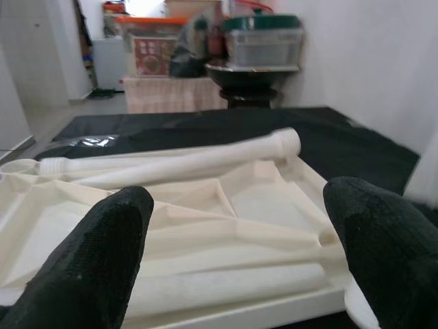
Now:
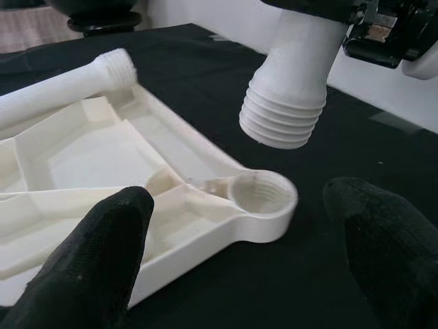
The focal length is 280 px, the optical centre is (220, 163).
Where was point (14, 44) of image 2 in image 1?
[175, 101]
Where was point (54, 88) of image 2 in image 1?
[244, 149]
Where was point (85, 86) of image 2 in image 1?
[265, 151]
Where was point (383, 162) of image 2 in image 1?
out of view
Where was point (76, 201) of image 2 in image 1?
[274, 238]
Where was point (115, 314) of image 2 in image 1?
on the gripper
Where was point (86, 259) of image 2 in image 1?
on the gripper
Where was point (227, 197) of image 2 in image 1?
hidden
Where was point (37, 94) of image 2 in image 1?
[233, 152]
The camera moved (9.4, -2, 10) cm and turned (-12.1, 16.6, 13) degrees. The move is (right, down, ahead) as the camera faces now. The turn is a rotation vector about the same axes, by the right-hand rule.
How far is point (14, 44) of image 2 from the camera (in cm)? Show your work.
In image 1: (175, 101)
Lens distortion: small
With the camera's turn undone = (175, 101) rotated by (12.1, -16.6, -13) degrees = (55, 49)
Shift in x = 55 - 14 = 41 px
Pixels from centre = 55 - 220 = -165 px
Depth = (focal length * move right - pixels from centre * move ahead) / shift = (280 * 9.4 - (-165) * 10) / 41 = (2632 - (-1650)) / 41 = 4282 / 41 = 104.4 cm
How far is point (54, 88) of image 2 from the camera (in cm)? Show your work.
In image 1: (244, 149)
Lens distortion: small
With the camera's turn undone = (244, 149) rotated by (12.1, -16.6, -13) degrees = (151, 92)
Shift in x = 151 - 54 = 97 px
Pixels from centre = 151 - 220 = -69 px
Depth = (focal length * move right - pixels from centre * move ahead) / shift = (280 * 9.4 - (-69) * 10) / 97 = (2632 - (-690)) / 97 = 3322 / 97 = 34.2 cm
